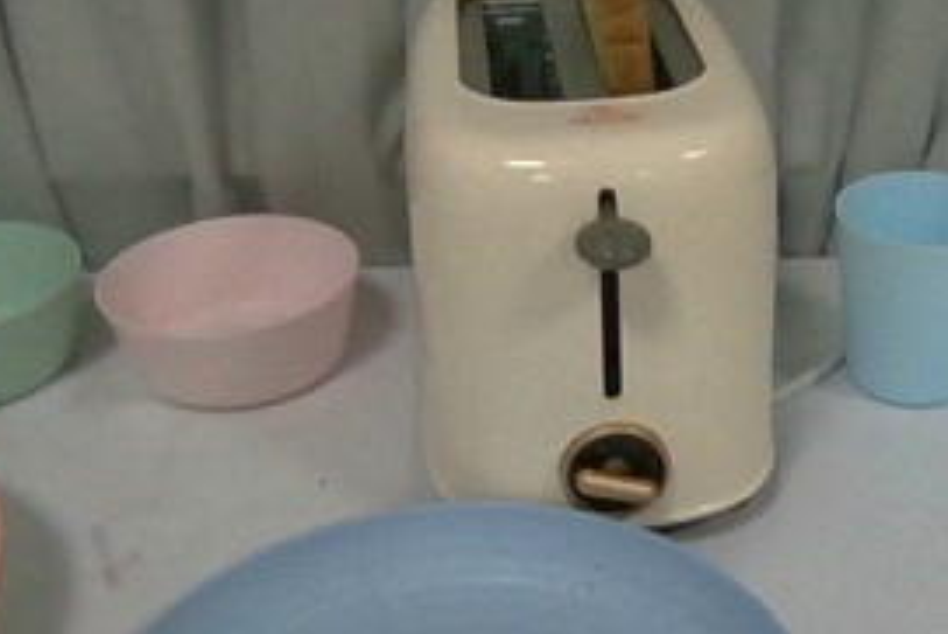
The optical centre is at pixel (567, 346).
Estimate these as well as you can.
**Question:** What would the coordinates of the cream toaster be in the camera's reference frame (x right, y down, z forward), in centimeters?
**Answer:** [0.8, -3.6, 44.4]

